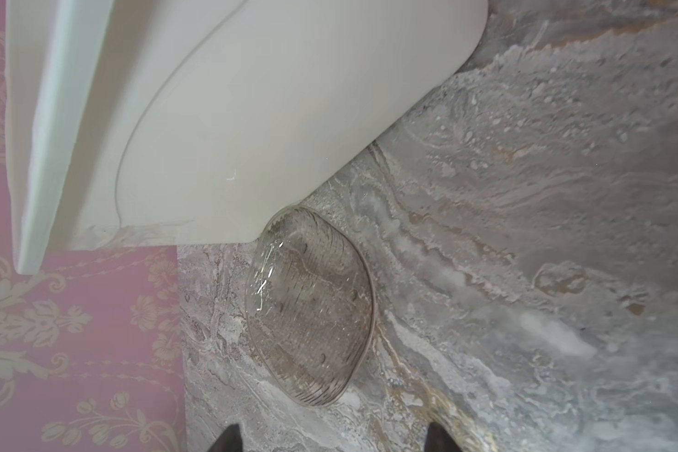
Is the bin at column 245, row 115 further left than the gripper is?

yes

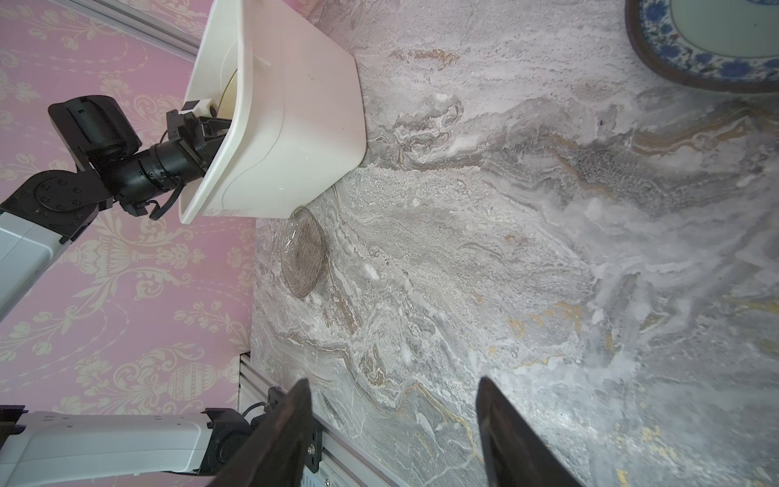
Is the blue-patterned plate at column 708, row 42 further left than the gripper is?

no

